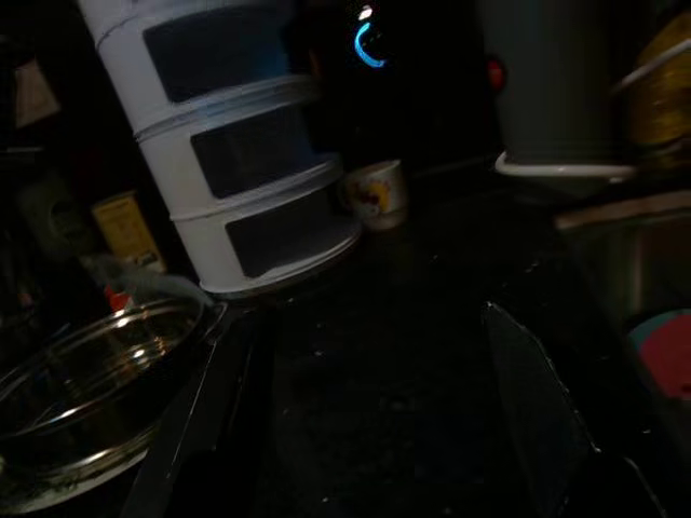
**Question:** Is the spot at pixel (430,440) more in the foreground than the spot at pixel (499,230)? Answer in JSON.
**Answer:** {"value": true}

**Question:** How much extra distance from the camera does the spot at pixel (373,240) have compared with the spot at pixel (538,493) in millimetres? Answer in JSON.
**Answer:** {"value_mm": 497}

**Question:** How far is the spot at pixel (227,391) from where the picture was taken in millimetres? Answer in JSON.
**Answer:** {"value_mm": 74}

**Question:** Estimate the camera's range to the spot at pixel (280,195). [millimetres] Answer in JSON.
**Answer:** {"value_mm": 498}

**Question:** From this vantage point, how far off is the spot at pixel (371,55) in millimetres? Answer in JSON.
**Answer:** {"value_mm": 616}

